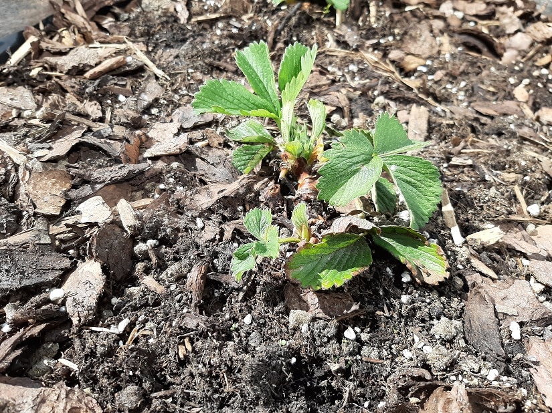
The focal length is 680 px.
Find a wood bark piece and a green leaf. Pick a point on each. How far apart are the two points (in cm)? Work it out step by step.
Wood bark piece: at (482, 324), depth: about 34.5 cm
Green leaf: at (330, 261), depth: about 33.7 cm
Difference across the image: about 8.4 cm
Depth difference = 34.5 - 33.7 = 0.8 cm
Total distance = sqrt(difference across the image^2 + depth difference^2) = sqrt(8.4^2 + 0.8^2) = 8.4 cm
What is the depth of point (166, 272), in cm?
34.9
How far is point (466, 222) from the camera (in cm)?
39.0
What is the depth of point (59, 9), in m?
0.47
